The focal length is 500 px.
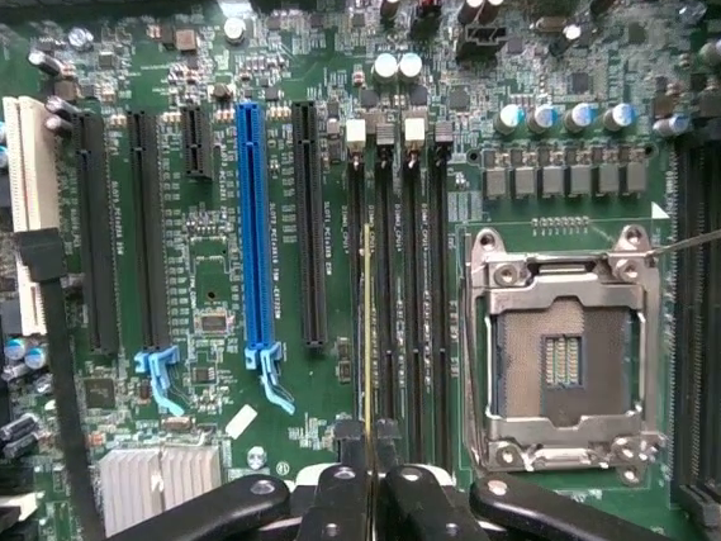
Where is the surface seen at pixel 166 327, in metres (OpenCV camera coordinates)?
(-0.075, 0.022, 0.189)

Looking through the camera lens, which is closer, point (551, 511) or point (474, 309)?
point (551, 511)

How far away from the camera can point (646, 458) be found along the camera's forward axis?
0.639 feet

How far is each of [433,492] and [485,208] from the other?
11.9 centimetres

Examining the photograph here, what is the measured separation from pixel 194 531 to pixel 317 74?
6.25 inches

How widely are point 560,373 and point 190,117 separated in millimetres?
170

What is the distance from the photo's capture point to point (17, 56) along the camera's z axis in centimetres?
18.4

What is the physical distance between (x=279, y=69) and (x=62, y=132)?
8.4cm

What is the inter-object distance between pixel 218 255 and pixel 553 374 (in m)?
0.137

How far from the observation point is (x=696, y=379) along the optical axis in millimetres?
197

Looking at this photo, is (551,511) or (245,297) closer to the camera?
(551,511)

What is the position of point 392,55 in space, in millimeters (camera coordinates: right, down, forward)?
(12, -81, 188)

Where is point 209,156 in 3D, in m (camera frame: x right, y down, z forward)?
(-0.056, -0.042, 0.184)

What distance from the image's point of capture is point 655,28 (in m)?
0.190

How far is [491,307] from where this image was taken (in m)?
0.188

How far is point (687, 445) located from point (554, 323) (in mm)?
73

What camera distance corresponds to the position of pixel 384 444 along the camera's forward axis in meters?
0.137

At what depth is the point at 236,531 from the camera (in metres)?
0.087

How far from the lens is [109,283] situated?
7.37 inches

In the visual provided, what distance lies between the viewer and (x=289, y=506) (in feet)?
0.317
